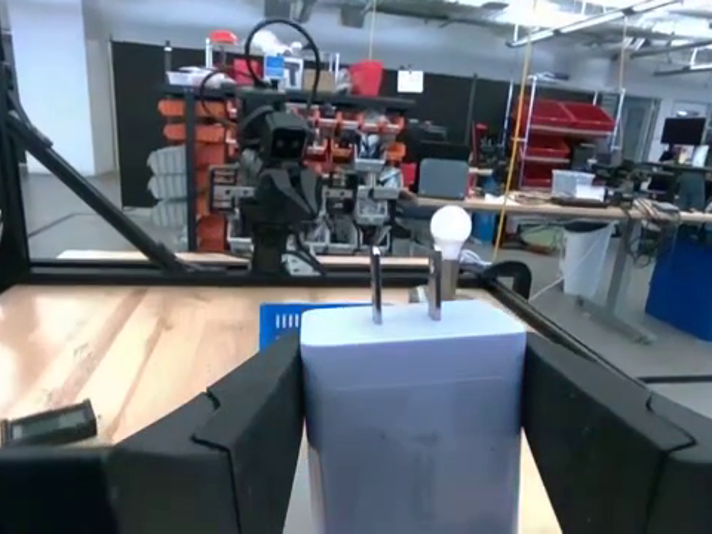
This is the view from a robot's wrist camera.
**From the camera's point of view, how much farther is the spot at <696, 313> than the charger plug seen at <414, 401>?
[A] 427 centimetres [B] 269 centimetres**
B

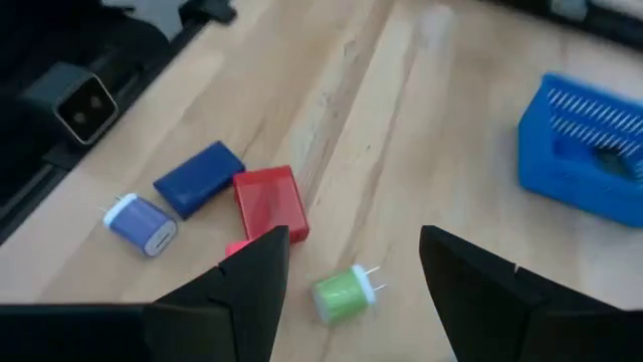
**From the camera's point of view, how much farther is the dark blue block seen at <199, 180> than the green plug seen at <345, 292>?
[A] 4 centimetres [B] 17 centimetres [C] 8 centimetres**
A

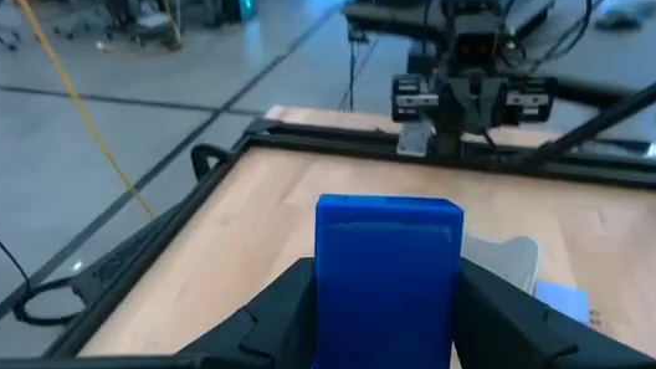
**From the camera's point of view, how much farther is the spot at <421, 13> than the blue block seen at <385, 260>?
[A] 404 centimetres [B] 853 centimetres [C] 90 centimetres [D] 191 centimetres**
C

